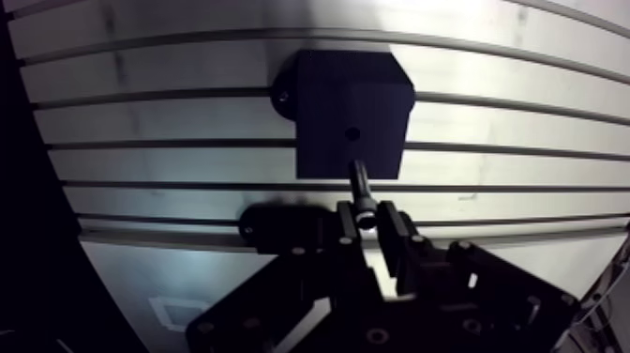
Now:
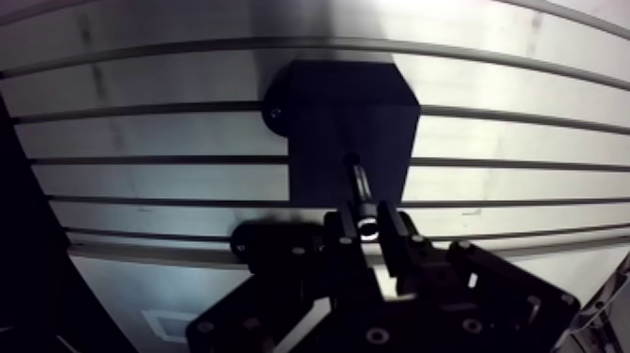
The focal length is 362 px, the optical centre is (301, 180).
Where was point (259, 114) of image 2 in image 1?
[268, 99]
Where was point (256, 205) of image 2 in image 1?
[264, 188]
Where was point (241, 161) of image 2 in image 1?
[250, 145]
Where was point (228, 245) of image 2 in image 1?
[236, 228]
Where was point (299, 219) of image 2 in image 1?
[304, 201]
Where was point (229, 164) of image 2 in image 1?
[239, 148]
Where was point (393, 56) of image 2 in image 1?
[390, 46]
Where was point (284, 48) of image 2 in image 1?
[292, 38]
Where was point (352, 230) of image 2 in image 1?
on the gripper
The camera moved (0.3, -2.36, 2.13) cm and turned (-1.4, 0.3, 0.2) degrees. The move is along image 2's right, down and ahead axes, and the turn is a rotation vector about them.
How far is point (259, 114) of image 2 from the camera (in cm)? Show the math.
In image 1: (268, 99)
Lens distortion: small
Without the rotation = (268, 99) rotated by (1.4, -0.3, -0.2) degrees = (266, 90)
Disparity in y = 90 - 114 = -24 px
Pixels from centre = 90 - 180 = -90 px
Depth = (focal length · move down - pixels from centre · move ahead) / disparity = (362 · (-2.36) - (-90) · 2.13) / (-24) = (-854.32 - (-191.7)) / (-24) = -662.62 / (-24) = 27.6 cm
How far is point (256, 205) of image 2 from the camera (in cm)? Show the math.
In image 1: (264, 188)
Lens distortion: small
Without the rotation = (264, 188) rotated by (1.4, -0.3, -0.2) degrees = (262, 179)
Disparity in y = 179 - 205 = -26 px
Pixels from centre = 179 - 180 = -1 px
Depth = (focal length · move down - pixels from centre · move ahead) / disparity = (362 · (-2.36) - (-1) · 2.13) / (-26) = (-854.32 - (-2.13)) / (-26) = -852.19 / (-26) = 32.8 cm
